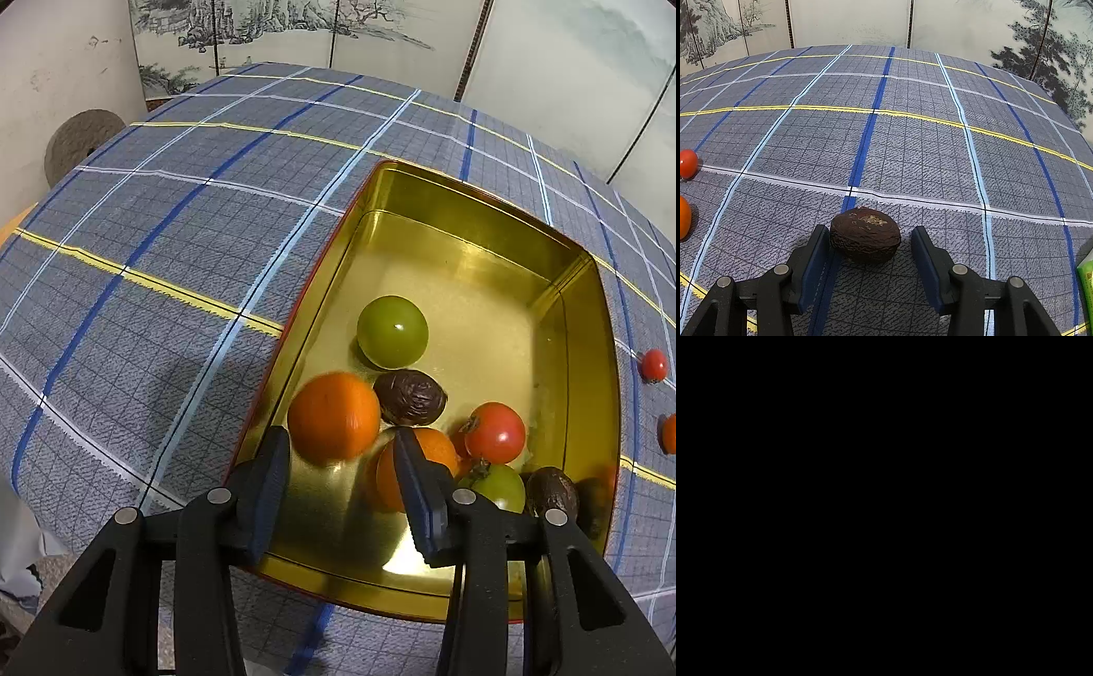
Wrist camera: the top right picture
As seen in the photo, which lies farther from the camera: the spot at pixel [804, 56] or the wrinkled brown passion fruit @ [865, 235]? Answer: The spot at pixel [804, 56] lies farther out.
Depth-wise, the spot at pixel [986, 220] or the spot at pixel [986, 27]: which comes first? Answer: The spot at pixel [986, 220], by the look of it.
Could you work out the distance between the spot at pixel [826, 61] and the spot at pixel [986, 27] in inches? Answer: About 23.2 in.
Can you tell how far the spot at pixel [826, 61] is from the camera in inches? Answer: The spot at pixel [826, 61] sits about 13.3 in away.
Depth-wise, the spot at pixel [745, 260] or the spot at pixel [941, 46]: which comes first? Answer: The closer one is the spot at pixel [745, 260].
